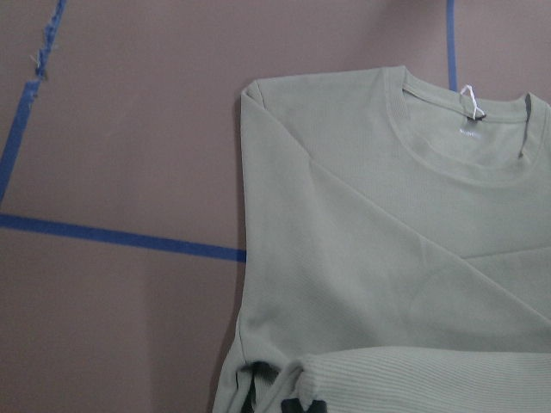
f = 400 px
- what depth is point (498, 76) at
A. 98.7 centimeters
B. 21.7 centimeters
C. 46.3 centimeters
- C.
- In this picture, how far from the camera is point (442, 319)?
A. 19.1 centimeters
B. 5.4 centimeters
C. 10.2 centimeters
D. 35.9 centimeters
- D.
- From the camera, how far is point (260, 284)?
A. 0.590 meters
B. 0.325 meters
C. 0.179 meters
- B.
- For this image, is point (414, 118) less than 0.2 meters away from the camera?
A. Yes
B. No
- B.
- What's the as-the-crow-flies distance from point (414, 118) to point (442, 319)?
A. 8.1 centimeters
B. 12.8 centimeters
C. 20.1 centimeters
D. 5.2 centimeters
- C.
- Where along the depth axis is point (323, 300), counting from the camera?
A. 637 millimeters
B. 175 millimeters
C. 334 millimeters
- C.
